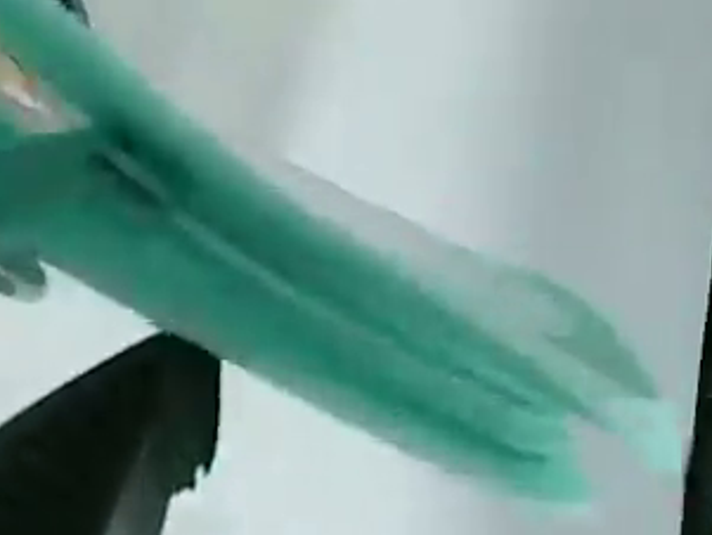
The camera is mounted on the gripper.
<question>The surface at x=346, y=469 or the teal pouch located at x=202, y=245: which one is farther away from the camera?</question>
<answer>The surface at x=346, y=469</answer>
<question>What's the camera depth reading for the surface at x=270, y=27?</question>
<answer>33.3 cm</answer>
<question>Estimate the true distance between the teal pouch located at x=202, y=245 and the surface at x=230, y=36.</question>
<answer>21.9 cm</answer>
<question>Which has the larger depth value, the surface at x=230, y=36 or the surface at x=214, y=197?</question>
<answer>The surface at x=230, y=36</answer>
